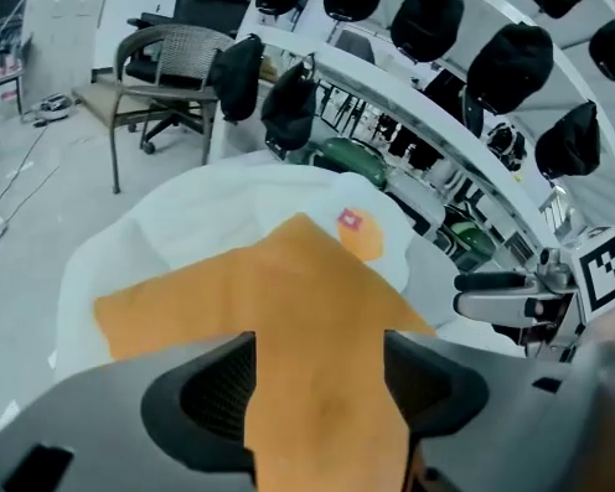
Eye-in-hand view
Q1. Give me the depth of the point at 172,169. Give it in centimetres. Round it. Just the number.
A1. 83

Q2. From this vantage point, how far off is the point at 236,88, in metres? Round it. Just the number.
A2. 0.40

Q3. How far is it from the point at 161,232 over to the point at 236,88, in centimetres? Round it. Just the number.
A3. 42

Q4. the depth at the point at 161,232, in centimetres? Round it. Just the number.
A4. 28

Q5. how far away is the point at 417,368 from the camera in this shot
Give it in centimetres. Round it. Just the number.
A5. 6

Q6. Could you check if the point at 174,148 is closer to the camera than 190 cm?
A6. yes

